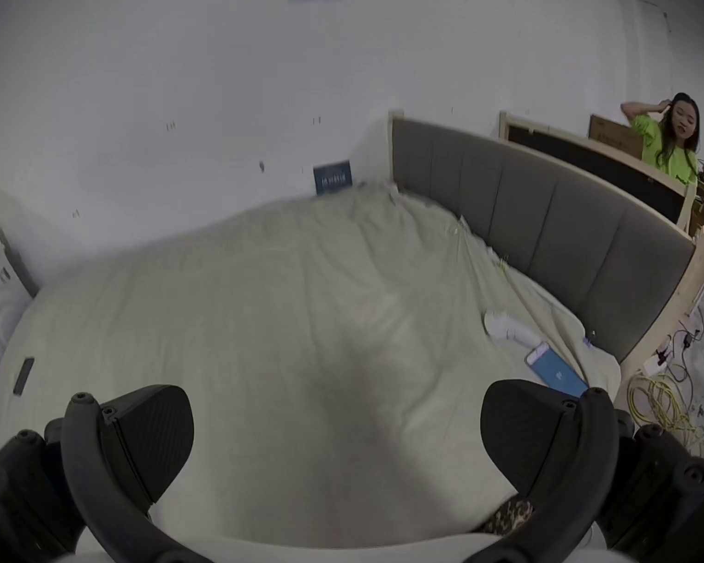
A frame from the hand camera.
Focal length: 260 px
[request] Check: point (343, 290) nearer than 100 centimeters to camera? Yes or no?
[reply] yes
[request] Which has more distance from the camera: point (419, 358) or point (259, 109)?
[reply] point (259, 109)
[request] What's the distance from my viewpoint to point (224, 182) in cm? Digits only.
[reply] 98.9
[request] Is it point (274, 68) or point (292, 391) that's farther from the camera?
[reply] point (274, 68)
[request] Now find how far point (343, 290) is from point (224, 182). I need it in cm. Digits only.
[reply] 79.0
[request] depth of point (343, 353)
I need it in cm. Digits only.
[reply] 49.6
